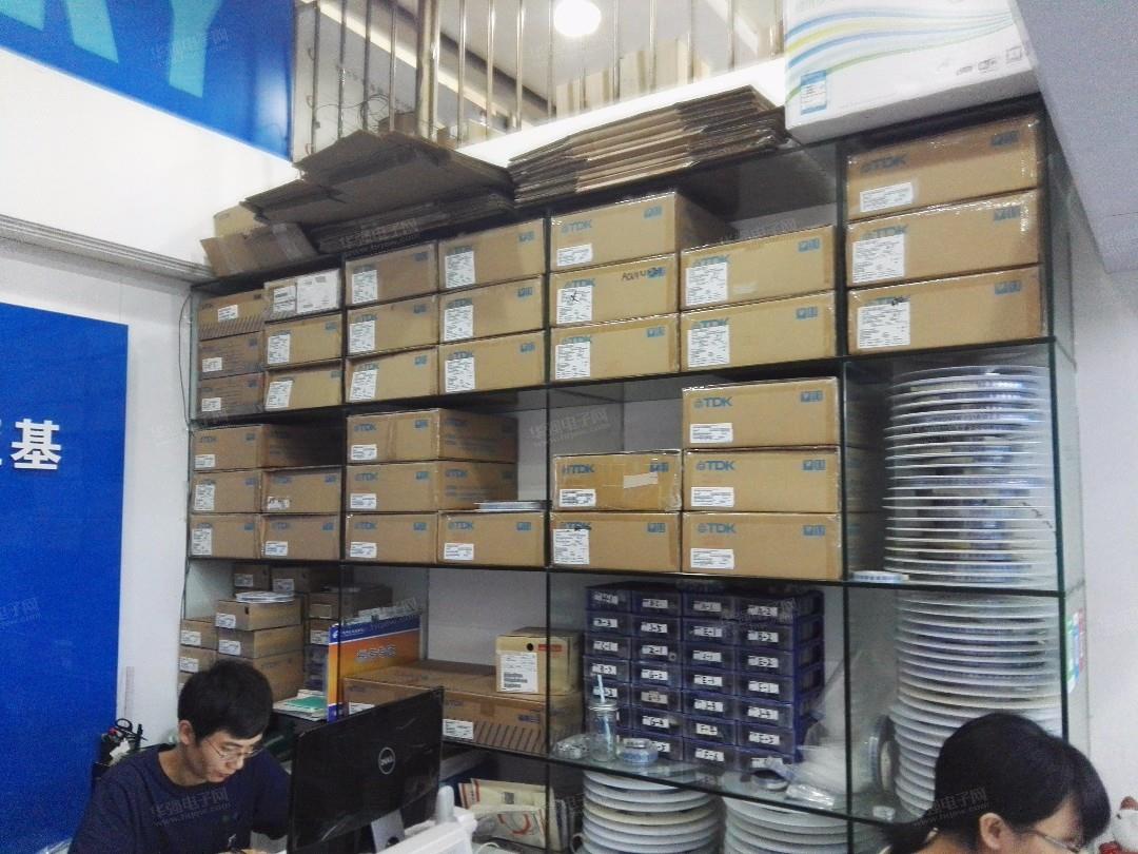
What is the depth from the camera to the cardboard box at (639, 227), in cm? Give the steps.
Opposite edges: (549, 259), (729, 225)
True span across the view: about 47.1 cm
Span in the image = sqrt((729 - 549)^2 + (259 - 225)^2) = 183 px
Focal length: about 920 px
Distance from the camera = focal length * true span / span in the image = 920 * 47.1 / 183 = 236.8 cm
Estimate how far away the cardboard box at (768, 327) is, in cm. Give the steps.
Opposite edges: (680, 342), (837, 324)
True span across the view: about 36.8 cm
Span in the image = sqrt((837 - 680)^2 + (342 - 324)^2) = 158 px
Distance from the camera = focal length * true span / span in the image = 920 * 36.8 / 158 = 214.3 cm
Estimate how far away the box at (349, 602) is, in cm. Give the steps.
Opposite edges: (305, 610), (392, 591)
True span across the view: about 28.2 cm
Span in the image = sqrt((392 - 305)^2 + (610 - 591)^2) = 89 px
Distance from the camera = focal length * true span / span in the image = 920 * 28.2 / 89 = 291.5 cm
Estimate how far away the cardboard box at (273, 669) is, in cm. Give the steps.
Opposite edges: (231, 658), (304, 658)
True span across the view: about 23.9 cm
Span in the image = 304 - 231 = 73 px
Distance from the camera = focal length * true span / span in the image = 920 * 23.9 / 73 = 301.2 cm
